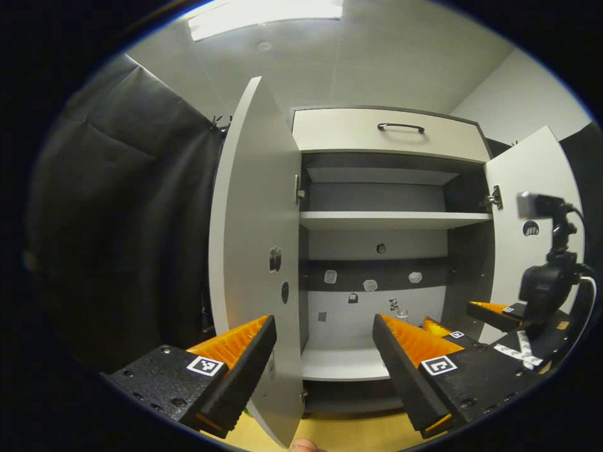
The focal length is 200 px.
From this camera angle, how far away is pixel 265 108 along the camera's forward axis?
20.5 cm

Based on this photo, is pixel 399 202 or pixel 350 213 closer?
pixel 350 213

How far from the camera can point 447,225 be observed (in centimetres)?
48.4

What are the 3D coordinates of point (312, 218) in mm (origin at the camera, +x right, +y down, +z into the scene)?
(23, -17, 421)

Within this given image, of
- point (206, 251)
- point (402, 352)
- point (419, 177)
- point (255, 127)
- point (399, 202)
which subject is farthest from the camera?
point (206, 251)

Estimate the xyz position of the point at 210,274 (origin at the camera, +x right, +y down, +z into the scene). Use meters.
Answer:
(-0.071, 0.042, 0.139)

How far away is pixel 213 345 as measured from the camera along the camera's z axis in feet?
0.295

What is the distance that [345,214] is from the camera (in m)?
0.400

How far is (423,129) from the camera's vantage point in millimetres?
361

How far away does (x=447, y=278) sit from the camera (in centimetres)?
54.8

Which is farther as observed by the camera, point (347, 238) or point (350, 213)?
point (347, 238)

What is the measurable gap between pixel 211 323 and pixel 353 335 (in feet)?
1.962

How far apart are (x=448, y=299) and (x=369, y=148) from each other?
61.5 centimetres

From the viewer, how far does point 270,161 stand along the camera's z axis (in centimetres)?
24.1

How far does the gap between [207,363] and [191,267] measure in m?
0.718

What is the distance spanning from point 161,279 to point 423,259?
881mm

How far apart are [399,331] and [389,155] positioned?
0.424 metres

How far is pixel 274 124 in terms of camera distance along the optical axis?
24.8cm

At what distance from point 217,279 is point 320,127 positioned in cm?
44.0

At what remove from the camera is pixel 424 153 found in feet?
1.213

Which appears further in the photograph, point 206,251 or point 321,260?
point 206,251

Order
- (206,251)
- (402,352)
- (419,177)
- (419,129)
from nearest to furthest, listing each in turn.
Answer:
(402,352)
(419,129)
(419,177)
(206,251)

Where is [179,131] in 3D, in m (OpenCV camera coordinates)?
(-0.490, -0.418, 0.602)
